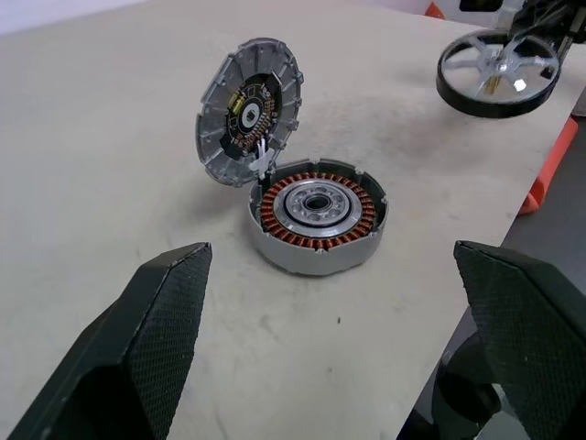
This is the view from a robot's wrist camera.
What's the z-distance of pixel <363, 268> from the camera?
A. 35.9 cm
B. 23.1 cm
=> B
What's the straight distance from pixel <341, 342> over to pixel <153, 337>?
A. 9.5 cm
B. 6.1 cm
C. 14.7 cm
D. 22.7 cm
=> C
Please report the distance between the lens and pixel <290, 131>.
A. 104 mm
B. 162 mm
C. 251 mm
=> C
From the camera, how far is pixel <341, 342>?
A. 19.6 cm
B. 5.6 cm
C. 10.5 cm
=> A
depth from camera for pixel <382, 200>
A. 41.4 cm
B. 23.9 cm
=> B
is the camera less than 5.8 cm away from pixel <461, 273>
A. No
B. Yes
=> A
